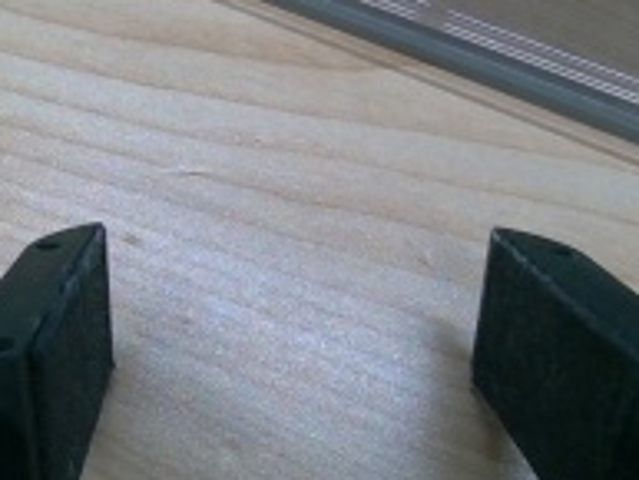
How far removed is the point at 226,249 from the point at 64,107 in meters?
0.042

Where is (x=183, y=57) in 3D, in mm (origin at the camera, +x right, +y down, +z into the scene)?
(-26, -35, 136)

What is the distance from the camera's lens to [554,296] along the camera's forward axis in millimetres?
80

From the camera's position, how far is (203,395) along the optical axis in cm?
10.3

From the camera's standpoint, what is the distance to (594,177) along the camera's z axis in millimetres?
131

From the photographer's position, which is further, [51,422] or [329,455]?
[329,455]

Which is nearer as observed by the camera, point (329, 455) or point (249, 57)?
point (329, 455)

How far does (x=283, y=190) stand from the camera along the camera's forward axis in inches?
4.83

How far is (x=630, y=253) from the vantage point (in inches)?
4.85

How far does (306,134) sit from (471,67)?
0.116 ft

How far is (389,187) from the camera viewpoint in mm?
125

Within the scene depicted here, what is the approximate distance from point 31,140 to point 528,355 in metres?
0.089

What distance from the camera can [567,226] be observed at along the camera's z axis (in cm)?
12.5

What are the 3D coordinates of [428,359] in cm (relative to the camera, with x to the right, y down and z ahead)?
(1.6, 1.8, 11.0)

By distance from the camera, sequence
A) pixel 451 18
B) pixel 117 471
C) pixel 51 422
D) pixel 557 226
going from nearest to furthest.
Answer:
1. pixel 51 422
2. pixel 117 471
3. pixel 557 226
4. pixel 451 18

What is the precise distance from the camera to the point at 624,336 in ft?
0.233

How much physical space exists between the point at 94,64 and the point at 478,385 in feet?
0.292

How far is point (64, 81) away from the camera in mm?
131

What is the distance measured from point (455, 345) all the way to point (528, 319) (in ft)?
0.091

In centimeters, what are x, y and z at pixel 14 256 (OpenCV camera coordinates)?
(-4.9, 0.3, 11.1)

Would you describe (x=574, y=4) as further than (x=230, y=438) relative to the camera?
Yes

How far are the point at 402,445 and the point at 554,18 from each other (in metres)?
0.093

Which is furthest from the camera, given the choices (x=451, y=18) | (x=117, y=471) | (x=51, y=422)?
(x=451, y=18)
